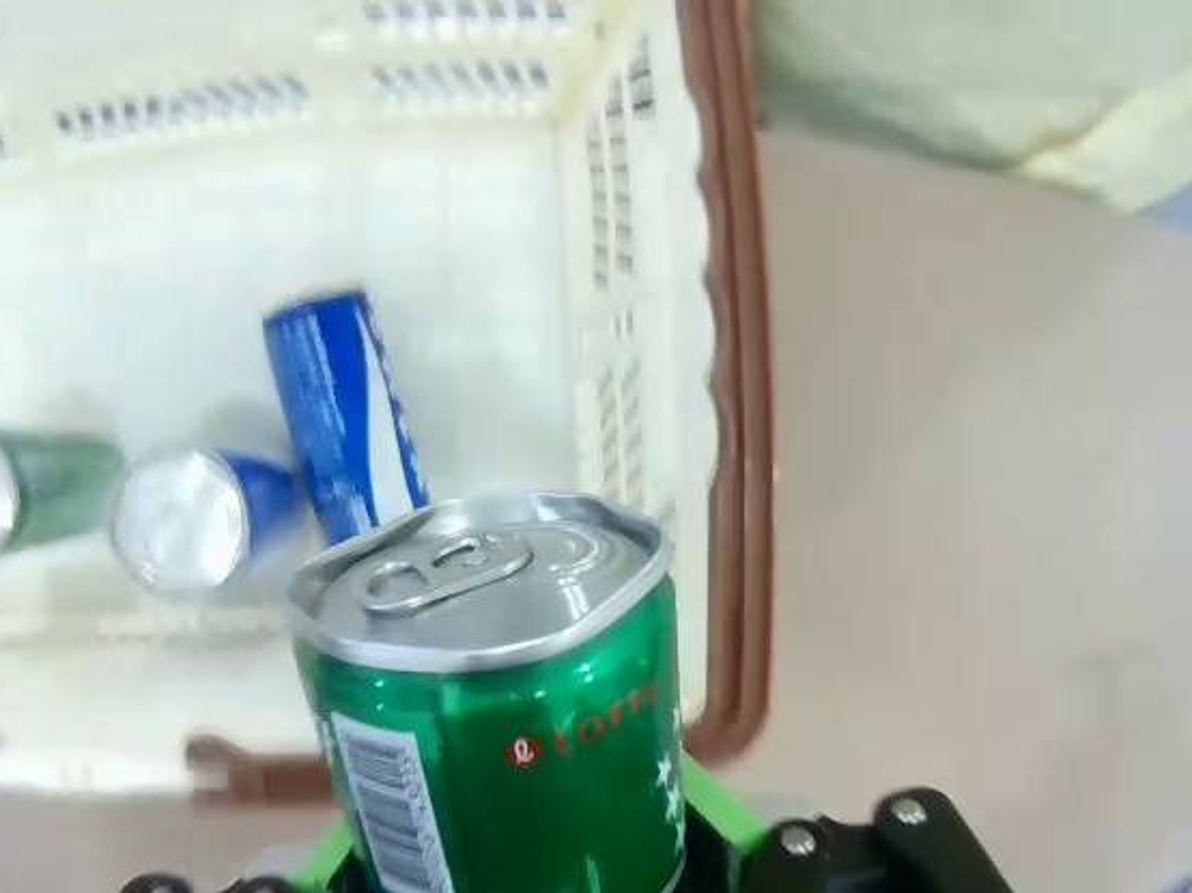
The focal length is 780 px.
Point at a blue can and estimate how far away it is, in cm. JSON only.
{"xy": [194, 511], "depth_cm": 24.4}
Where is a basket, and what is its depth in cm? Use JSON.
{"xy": [69, 192], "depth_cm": 34.2}
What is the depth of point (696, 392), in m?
0.205
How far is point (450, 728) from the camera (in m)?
0.090
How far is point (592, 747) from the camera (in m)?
0.093
